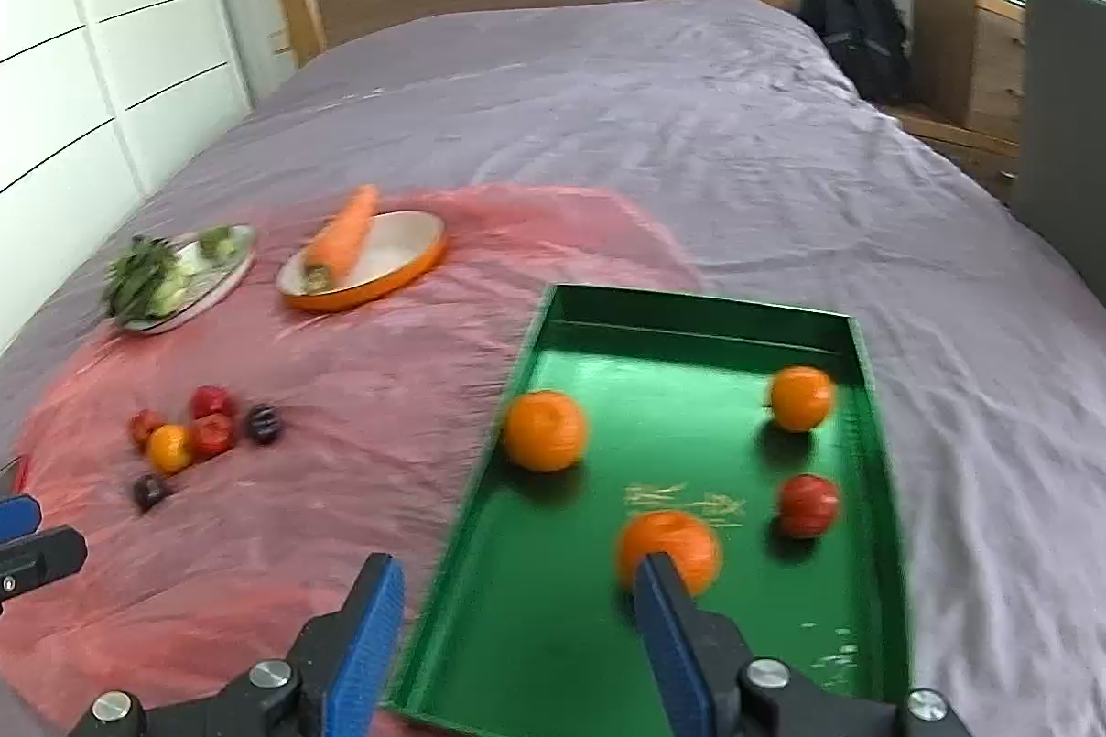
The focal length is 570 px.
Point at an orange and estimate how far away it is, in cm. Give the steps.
Location: (547, 430)
Edges: (503, 431), (588, 431)
Size in pixels = 588 - 503 = 85 px
True size ≈ 4.5 cm
Depth = focal length × true size / size in pixels = 570 × 4.5 / 85 = 30.2 cm
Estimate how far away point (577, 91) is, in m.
0.87
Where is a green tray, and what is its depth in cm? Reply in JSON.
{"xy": [526, 645], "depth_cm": 24.6}
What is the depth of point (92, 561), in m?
0.31
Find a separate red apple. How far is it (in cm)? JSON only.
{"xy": [807, 501], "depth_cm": 25.1}
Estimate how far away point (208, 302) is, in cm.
52.6
